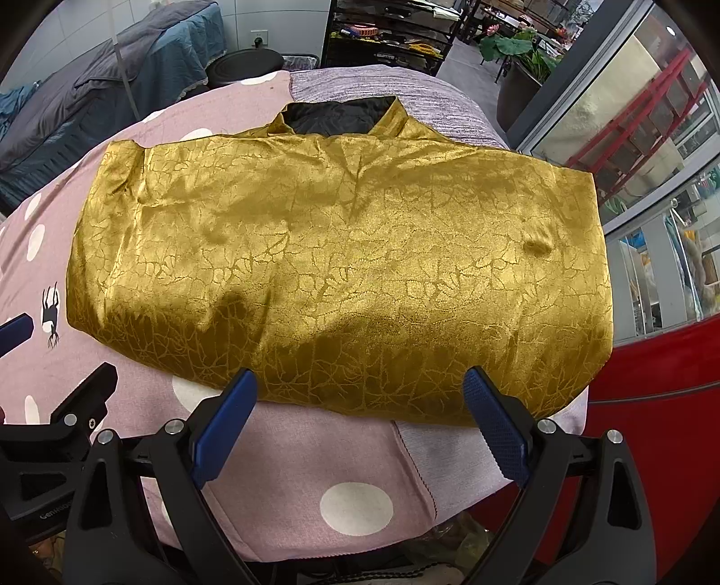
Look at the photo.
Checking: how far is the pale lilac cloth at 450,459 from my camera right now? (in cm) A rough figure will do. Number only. 23
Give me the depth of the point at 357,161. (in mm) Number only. 206
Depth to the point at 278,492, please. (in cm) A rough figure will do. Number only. 21
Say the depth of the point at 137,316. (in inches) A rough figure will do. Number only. 7
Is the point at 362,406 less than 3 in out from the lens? No
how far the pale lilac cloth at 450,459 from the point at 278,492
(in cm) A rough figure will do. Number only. 17
